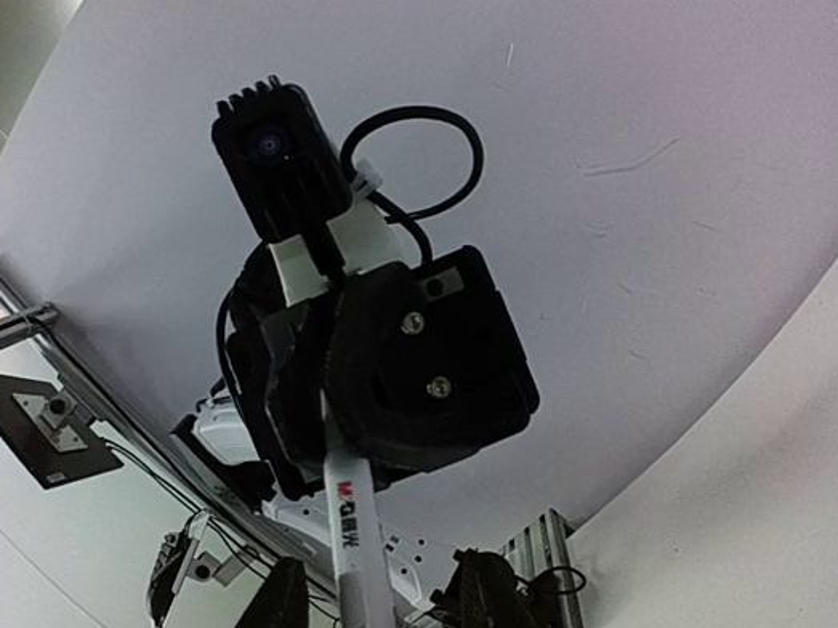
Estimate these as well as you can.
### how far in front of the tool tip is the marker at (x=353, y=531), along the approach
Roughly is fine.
6 mm

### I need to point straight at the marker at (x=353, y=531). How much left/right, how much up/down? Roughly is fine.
8 mm to the left, then 5 mm up

